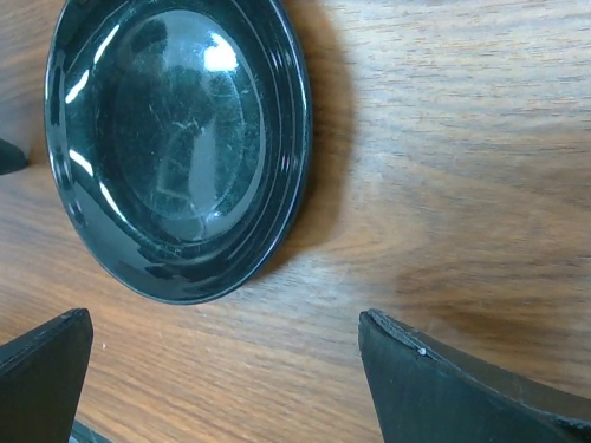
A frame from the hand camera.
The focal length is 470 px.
Operator question: is the black plate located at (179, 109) on the right of the gripper? Answer: no
After going 0.2 metres forward, am I still short of the black plate? Answer: no
